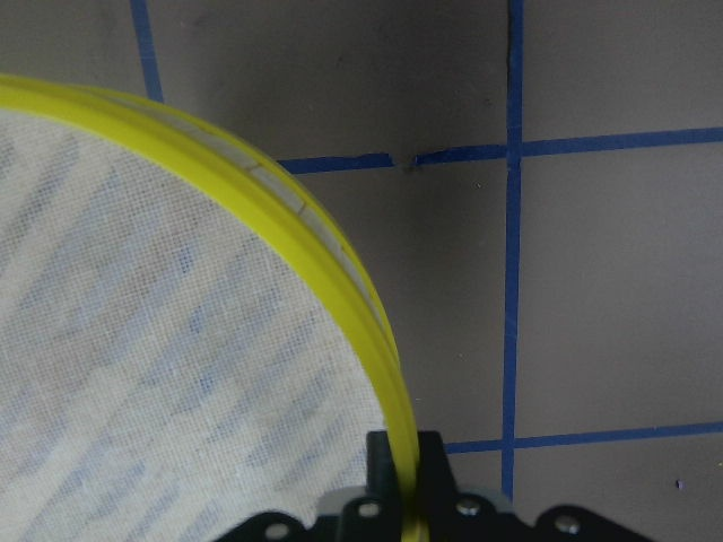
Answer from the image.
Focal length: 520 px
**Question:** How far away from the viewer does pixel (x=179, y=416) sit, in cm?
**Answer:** Approximately 17.1 cm.

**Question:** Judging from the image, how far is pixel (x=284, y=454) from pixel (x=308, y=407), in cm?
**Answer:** Approximately 2.0 cm.

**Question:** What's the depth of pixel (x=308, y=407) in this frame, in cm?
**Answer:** Approximately 16.6 cm.

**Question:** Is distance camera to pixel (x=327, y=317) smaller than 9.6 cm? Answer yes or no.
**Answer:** No.

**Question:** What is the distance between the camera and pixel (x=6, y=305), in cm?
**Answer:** Approximately 16.0 cm.

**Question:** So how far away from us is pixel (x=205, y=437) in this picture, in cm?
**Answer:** Approximately 17.3 cm.

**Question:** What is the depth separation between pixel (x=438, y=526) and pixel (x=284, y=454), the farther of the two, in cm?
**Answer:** Approximately 6.2 cm.

